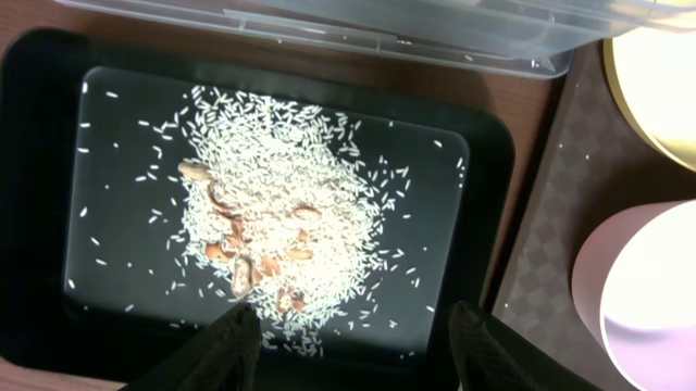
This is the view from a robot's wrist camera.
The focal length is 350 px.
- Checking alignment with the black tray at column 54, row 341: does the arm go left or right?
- Should be left.
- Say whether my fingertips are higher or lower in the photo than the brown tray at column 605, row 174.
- The fingertips are lower in the photo.
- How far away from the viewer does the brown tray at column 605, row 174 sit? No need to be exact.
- It's 23 cm away.
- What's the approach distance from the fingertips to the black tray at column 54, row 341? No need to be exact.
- Close to 8 cm.
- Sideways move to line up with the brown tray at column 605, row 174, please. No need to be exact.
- For the brown tray at column 605, row 174: 17 cm right.
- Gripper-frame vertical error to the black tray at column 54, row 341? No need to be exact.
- 10 cm down.
